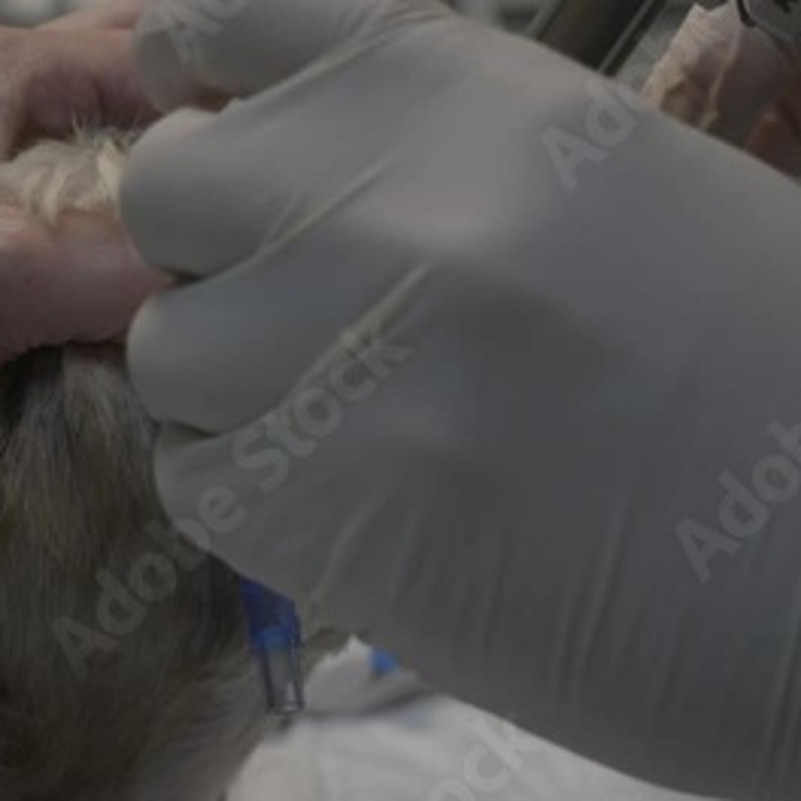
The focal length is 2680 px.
Query: Where along the depth axis is the surface at (659, 420), counting from the camera? Report lengths in centimeters. A rough figure will do.
Result: 47 centimetres
Query: How far is the blue tube from where the picture was taken? Report lengths in centimeters. A rough figure will do.
Result: 56 centimetres
Query: Find the distance between the surface at (496, 304) and the camera. Report lengths in centimeters. A rough figure will do.
Result: 46 centimetres
Query: From the camera, how far is the surface at (277, 247)? Report lengths in centimeters. A rough figure will do.
Result: 47 centimetres
